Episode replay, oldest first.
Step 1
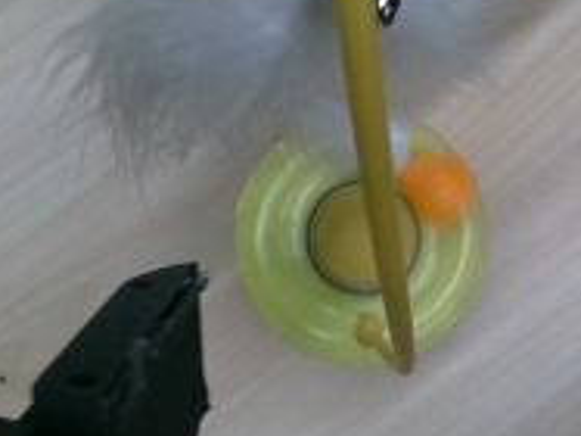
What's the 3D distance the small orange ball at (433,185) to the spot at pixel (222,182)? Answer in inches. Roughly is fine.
4

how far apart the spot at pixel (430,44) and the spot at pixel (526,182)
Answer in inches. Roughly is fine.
3

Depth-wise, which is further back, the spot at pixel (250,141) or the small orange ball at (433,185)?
spot at pixel (250,141)

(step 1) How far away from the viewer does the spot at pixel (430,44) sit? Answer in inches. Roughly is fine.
11

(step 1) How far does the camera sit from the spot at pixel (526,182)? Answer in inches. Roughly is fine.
11

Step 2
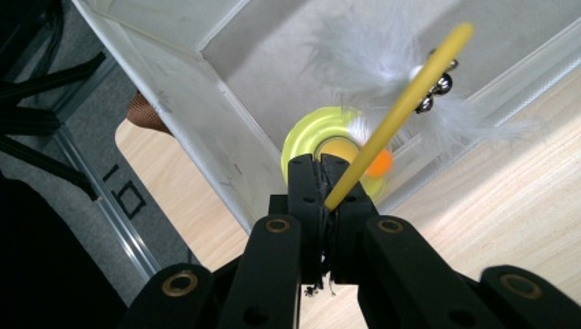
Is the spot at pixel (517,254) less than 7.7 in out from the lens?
nope

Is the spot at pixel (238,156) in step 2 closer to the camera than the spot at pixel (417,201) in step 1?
nope

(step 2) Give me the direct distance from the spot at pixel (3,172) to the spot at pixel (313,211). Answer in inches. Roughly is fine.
67

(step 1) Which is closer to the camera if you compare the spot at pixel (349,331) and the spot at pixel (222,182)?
spot at pixel (349,331)

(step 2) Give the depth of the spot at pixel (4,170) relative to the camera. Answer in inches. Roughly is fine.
50

